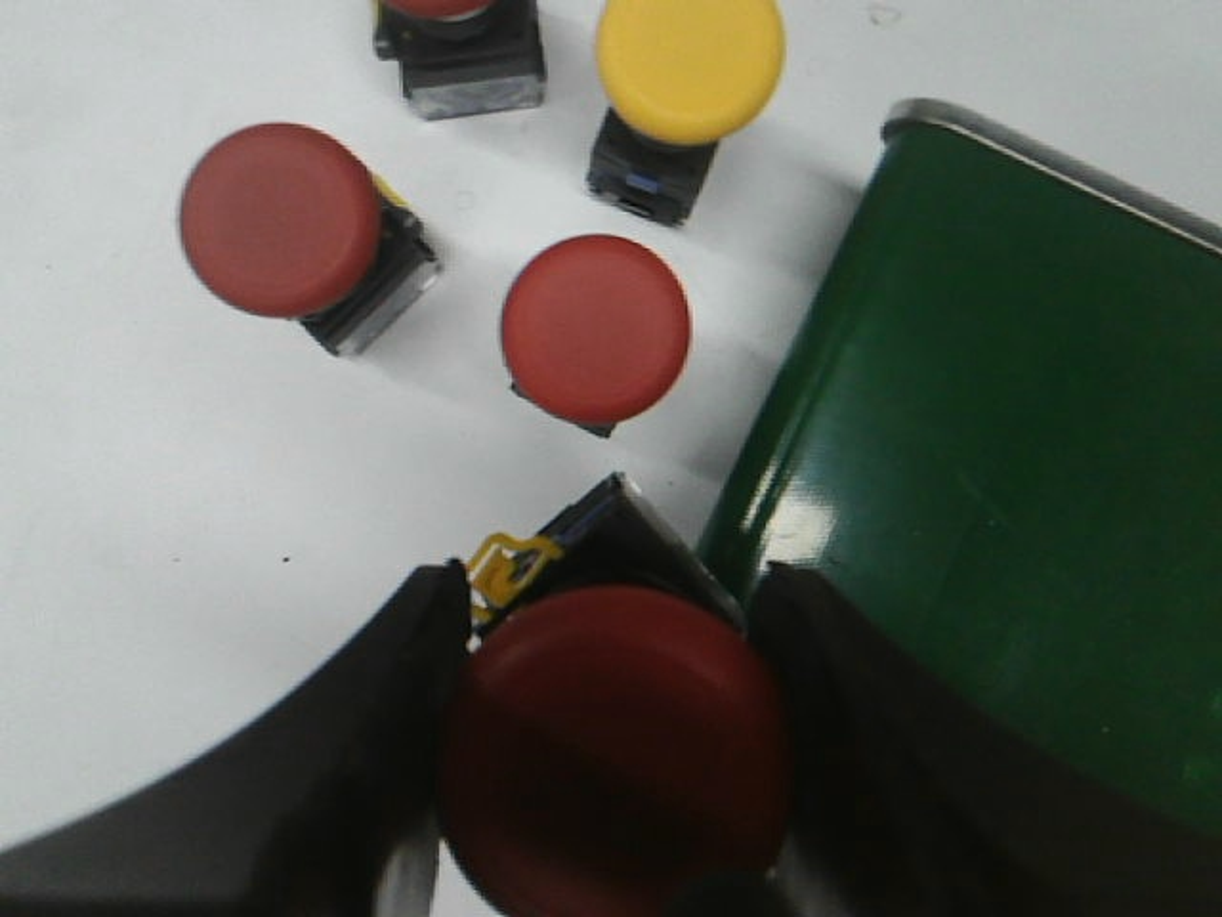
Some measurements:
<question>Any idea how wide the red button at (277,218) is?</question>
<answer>3.8 centimeters</answer>
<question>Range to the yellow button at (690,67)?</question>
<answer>18.6 centimeters</answer>
